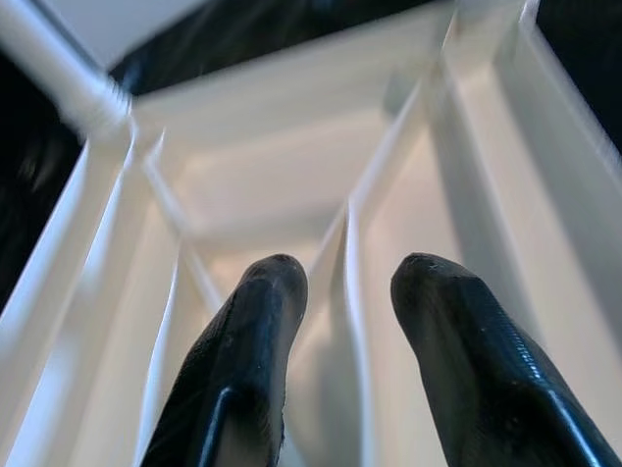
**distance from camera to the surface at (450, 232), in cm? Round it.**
Roughly 16 cm

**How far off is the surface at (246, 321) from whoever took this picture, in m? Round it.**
Roughly 0.07 m

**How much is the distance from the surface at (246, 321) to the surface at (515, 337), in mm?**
Roughly 44 mm

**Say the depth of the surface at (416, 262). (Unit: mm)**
Roughly 92 mm

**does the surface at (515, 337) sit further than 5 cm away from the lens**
Yes

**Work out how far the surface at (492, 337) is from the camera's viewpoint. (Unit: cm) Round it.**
Roughly 6 cm

